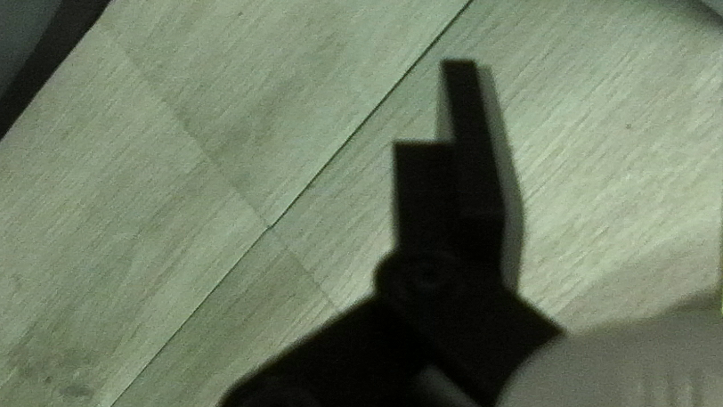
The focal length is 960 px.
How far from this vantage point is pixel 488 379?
9.5 cm

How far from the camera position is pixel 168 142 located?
18.79 inches

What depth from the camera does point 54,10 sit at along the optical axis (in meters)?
0.534

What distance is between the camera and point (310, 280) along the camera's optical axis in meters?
0.442

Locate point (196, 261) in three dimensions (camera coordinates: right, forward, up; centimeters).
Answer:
(-7.9, 46.8, -2.7)

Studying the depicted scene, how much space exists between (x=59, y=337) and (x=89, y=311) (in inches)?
0.90

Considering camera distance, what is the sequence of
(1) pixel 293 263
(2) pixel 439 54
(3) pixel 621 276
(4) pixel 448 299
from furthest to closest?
(1) pixel 293 263, (2) pixel 439 54, (3) pixel 621 276, (4) pixel 448 299

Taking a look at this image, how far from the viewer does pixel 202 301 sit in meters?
0.466

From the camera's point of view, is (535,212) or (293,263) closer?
(535,212)

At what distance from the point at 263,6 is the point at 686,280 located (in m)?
0.228

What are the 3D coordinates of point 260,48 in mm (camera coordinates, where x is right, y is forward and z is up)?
(-48, 457, 75)

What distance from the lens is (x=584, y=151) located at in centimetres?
39.1

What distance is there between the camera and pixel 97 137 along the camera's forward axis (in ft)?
1.627

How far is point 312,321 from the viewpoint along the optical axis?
44.1cm

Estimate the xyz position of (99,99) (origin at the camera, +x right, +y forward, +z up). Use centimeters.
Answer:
(-13.6, 49.6, 5.4)

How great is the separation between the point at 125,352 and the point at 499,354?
411 mm

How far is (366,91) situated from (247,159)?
0.069 m

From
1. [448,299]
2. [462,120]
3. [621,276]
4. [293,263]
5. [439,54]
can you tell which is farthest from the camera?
[293,263]

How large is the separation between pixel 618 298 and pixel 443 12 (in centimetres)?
14.2

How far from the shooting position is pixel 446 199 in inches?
4.94

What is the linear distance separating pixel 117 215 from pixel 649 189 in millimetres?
261

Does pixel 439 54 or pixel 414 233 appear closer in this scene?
pixel 414 233
